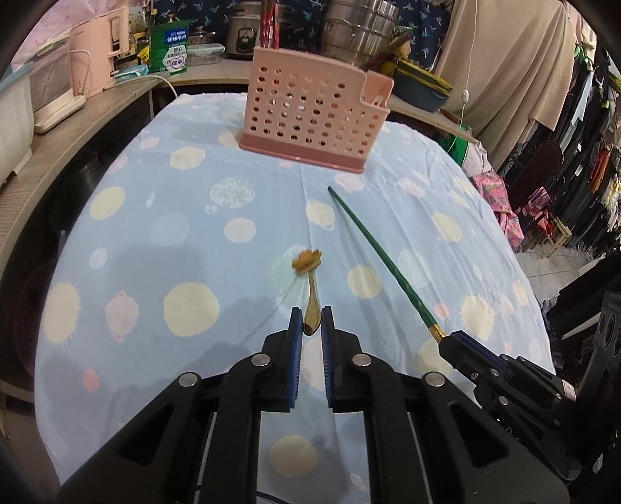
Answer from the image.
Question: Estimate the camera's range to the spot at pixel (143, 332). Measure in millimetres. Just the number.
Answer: 143

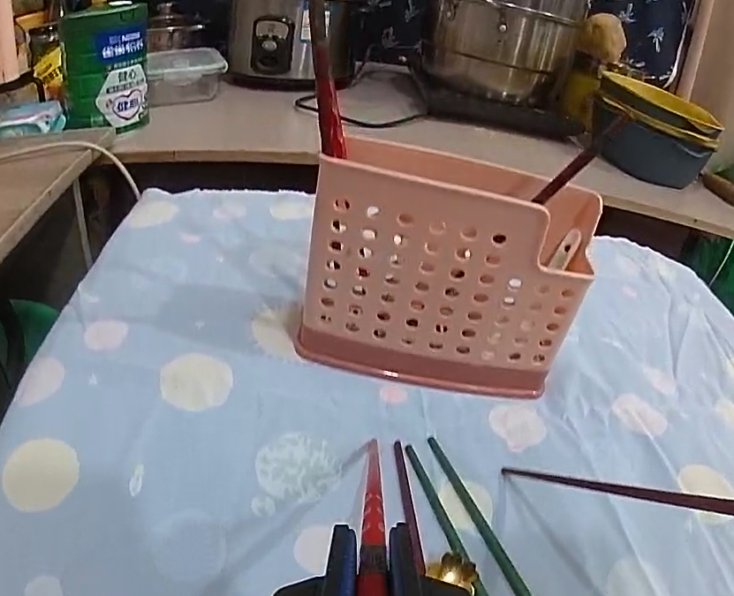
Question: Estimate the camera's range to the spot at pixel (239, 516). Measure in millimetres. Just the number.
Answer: 267

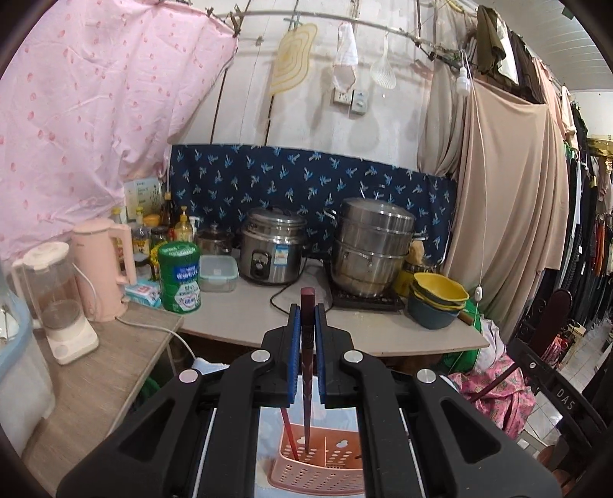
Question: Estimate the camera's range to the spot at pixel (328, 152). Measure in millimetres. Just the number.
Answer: 1085

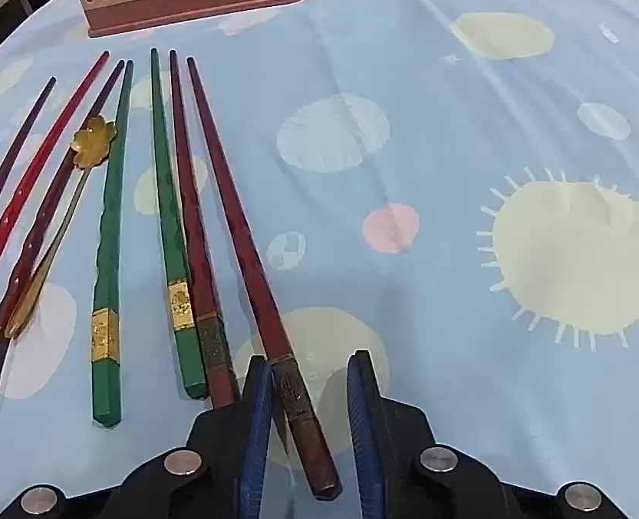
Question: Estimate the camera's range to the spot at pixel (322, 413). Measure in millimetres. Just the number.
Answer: 119

